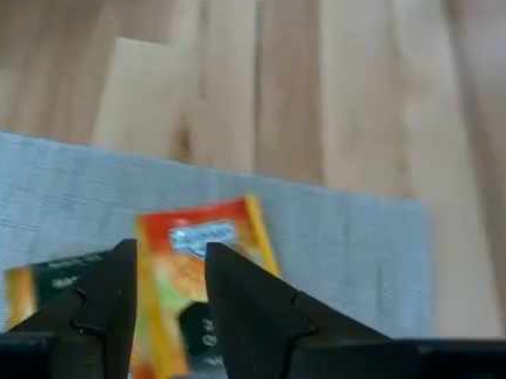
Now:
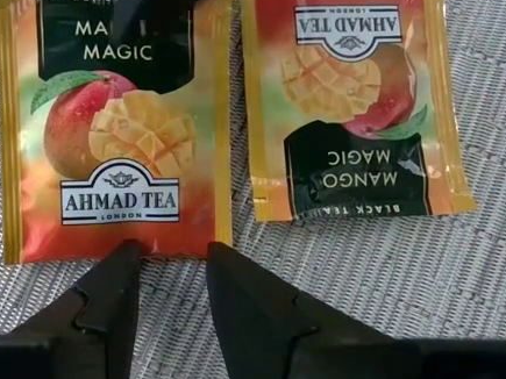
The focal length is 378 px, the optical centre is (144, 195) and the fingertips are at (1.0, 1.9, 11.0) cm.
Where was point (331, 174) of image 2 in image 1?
[207, 335]
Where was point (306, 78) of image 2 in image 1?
[181, 273]
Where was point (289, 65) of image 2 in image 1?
[170, 266]
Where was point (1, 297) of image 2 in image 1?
out of view
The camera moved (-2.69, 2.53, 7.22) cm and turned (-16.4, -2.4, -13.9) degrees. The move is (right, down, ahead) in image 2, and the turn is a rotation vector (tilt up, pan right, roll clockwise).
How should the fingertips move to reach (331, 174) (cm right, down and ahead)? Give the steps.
Match in image 1: (207, 335)
Lens distortion: small
With the camera's turn undone = (207, 335) rotated by (16.4, 2.4, 13.9) degrees = (198, 234)
Shift in x = 198 − 331 = -133 px
Pixels from centre = 198 − 144 = 54 px
Depth = (focal length × move right − pixels from centre × move ahead) / shift = (378 × (-2.69) − 54 × 7.22) / (-133) = (-1016.82 − 389.88) / (-133) = -1406.7 / (-133) = 10.6 cm
Right of the camera = (x − centre x) × depth / focal length = (331 − 144) × 10.6 / 378 = 5.2 cm
Down from the camera = (y − centre y) × depth / focal length = (174 − 195) × 10.6 / 378 = -0.6 cm
From the fingertips = (right, down, depth) − fingertips = (5.2, -0.6, 10.6) − (1.0, 1.9, 11.0) = (4.2, -2.5, -0.4) cm
Between the fingers? no
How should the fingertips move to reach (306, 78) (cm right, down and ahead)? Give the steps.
Match in image 1: (181, 273)
Lens distortion: small
With the camera's turn undone = (181, 273) rotated by (16.4, 2.4, 13.9) degrees = (190, 173)
Shift in x = 190 − 306 = -116 px
Pixels from centre = 190 − 144 = 46 px
Depth = (focal length × move right − pixels from centre × move ahead) / shift = (378 × (-2.69) − 46 × 7.22) / (-116) = (-1016.82 − 332.12) / (-116) = -1348.94 / (-116) = 11.6 cm
Right of the camera = (x − centre x) × depth / focal length = (306 − 144) × 11.6 / 378 = 5.0 cm
Down from the camera = (y − centre y) × depth / focal length = (78 − 195) × 11.6 / 378 = -3.6 cm
From the fingertips = (right, down, depth) − fingertips = (5.0, -3.6, 11.6) − (1.0, 1.9, 11.0) = (4.0, -5.5, 0.6) cm
Between the fingers? no
